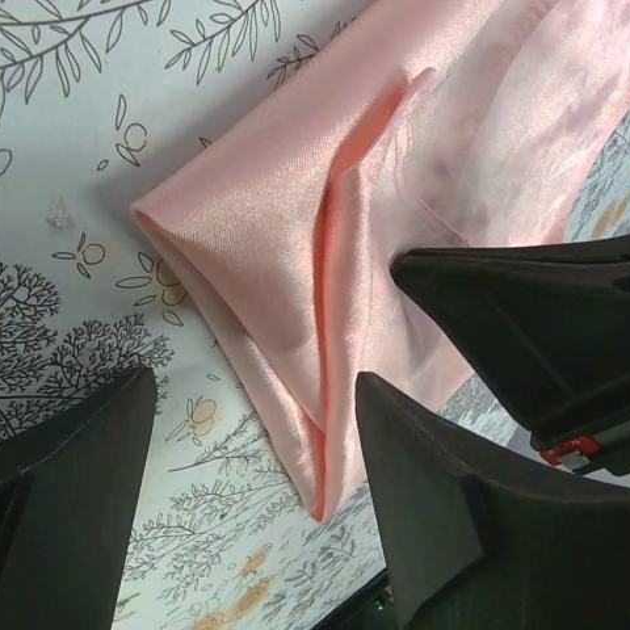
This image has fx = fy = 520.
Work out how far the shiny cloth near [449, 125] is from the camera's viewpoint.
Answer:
19.5 cm
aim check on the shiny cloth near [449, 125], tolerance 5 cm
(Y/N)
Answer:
N
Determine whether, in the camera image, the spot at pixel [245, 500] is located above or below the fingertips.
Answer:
below
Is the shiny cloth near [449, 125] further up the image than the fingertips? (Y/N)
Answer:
Y
